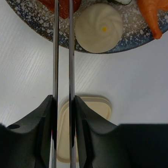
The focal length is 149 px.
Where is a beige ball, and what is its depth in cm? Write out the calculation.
Pixel: (100, 28)
Edges: (83, 48), (114, 9)
Size in the image = √((114 − 83)² + (48 − 9)²) = 50 px
Physical size ≈ 5.7 cm
Distance from the camera = focal length × physical size ÷ size in the image = 149 × 5.7 ÷ 50 = 17.0 cm
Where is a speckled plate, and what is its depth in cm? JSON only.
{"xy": [37, 16], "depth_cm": 18.3}
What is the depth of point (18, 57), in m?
0.22
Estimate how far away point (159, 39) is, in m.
0.23
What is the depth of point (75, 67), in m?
0.24
